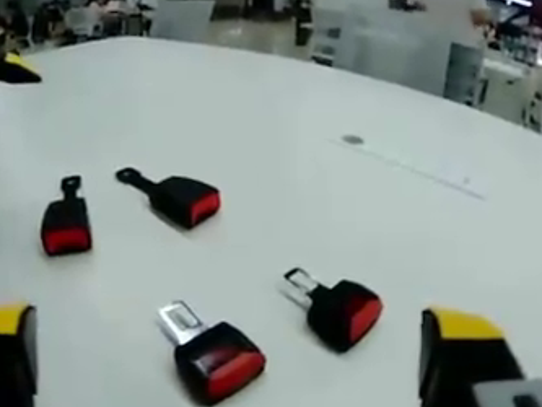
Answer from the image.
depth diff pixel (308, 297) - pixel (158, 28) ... -130.4 centimetres
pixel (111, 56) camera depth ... 116.6 centimetres
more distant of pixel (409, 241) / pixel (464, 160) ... pixel (464, 160)
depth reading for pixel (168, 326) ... 25.4 centimetres
